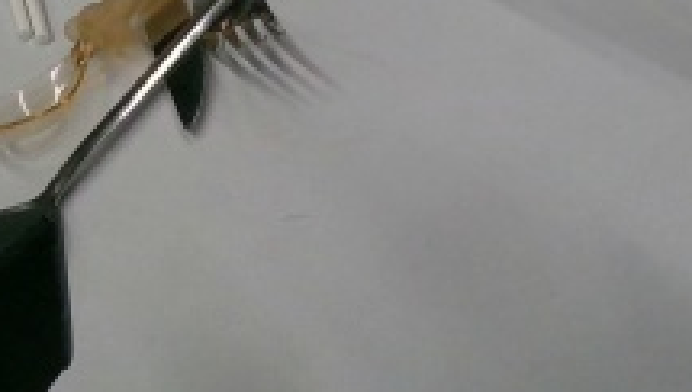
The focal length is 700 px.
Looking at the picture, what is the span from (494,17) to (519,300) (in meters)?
0.096

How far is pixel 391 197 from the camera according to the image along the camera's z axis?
171 mm

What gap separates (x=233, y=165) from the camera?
183 millimetres

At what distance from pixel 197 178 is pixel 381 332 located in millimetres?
66

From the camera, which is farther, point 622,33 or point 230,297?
point 622,33

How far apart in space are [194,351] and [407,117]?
82mm

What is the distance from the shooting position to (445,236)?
0.162m

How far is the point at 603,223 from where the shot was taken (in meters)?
0.159

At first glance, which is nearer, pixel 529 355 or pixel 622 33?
pixel 529 355

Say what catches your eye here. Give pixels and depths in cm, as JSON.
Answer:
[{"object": "fork", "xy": [271, 49], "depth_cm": 21.1}]

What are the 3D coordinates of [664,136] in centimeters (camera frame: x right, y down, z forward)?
(7.8, -1.5, 17.3)

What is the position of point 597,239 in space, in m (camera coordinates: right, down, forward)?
(0.056, 0.010, 0.157)

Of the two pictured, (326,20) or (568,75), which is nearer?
(568,75)

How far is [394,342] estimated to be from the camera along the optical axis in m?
0.146

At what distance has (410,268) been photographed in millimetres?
157

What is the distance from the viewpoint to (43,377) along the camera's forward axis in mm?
80

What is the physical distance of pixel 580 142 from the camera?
0.174 meters

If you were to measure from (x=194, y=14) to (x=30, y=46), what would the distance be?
2.27 inches
